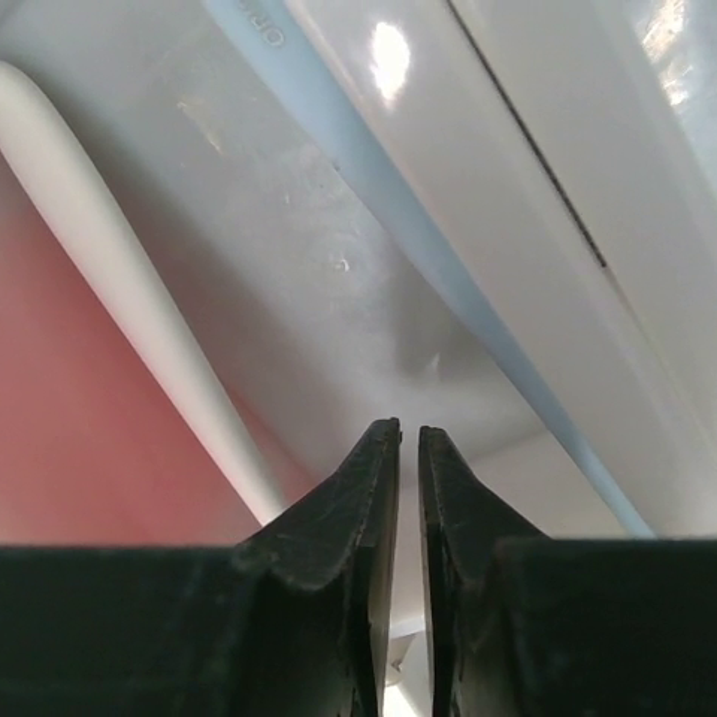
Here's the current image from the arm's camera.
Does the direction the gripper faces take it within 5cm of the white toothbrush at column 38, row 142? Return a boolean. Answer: False
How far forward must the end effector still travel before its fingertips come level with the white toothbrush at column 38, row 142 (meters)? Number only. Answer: 0.032
